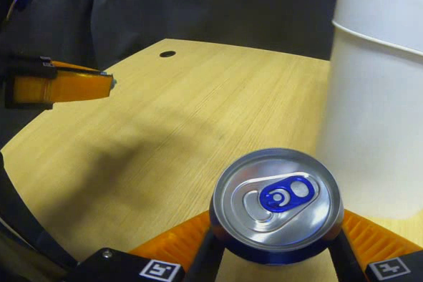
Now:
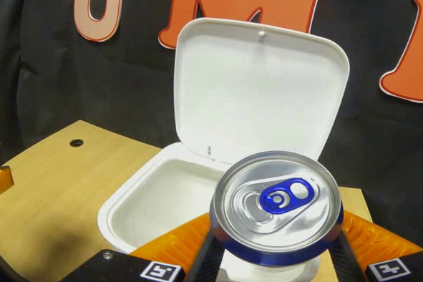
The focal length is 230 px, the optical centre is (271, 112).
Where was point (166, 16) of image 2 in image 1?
out of view
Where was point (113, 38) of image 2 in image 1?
out of view
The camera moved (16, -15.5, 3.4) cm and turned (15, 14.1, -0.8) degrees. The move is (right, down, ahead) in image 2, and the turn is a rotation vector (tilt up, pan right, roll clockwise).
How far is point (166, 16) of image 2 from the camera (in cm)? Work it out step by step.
Match in image 1: out of view, so can't triangulate
Depth ≈ 40.3 cm
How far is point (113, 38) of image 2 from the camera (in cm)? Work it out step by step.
Match in image 1: out of view, so can't triangulate
Depth ≈ 44.5 cm
